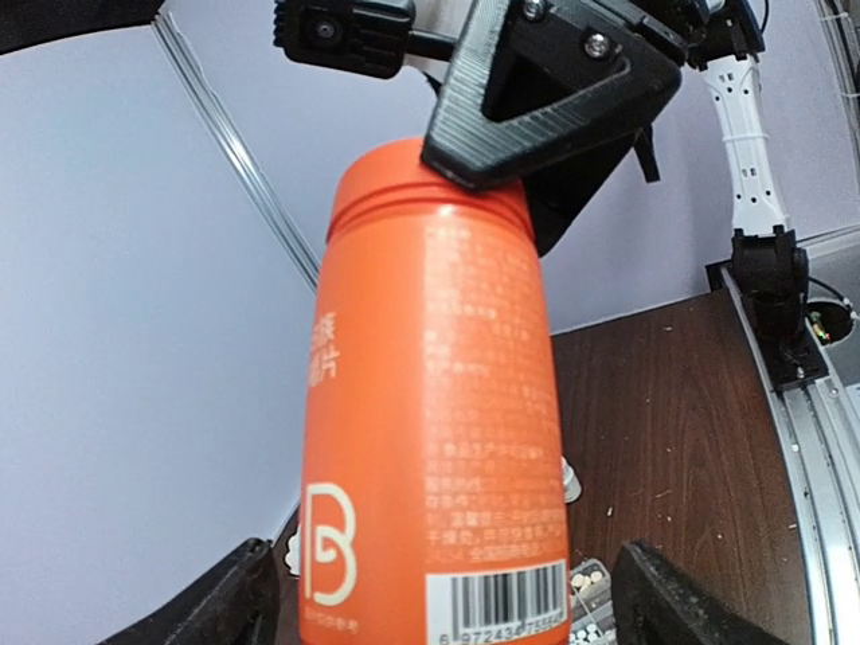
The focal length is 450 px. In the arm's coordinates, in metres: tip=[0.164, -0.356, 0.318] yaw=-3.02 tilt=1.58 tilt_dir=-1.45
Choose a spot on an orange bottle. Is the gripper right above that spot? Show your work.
Orange bottle: at (434, 524)
Spot straight below the gripper: (447, 570)
Error right in the image ≈ 0.015 m (measured parallel to the ground, though from here the point appears left of the landing spot)
Error up in the image ≈ -0.017 m (measured parallel to the ground, though from here the point appears above the landing spot)
Image right, in the arm's axes = (cos(yaw), sin(yaw)) = (cos(-3.02), sin(-3.02)) = (-0.993, -0.121)
Image up, in the arm's axes = (-sin(yaw), cos(yaw)) = (0.121, -0.993)
Move = error right * image right + error up * image up = 0.015 * (-0.993, -0.121) + (-0.017) * (0.121, -0.993) = (-0.017, 0.015) m
Goal = tip + move = (0.164, -0.356) + (-0.017, 0.015) = (0.147, -0.341) m
Distance to move = sqrt((-0.017)^2 + 0.015^2) = 0.023 m
Lined up (within 0.02 m)? 0.023 >= 0.02, so no
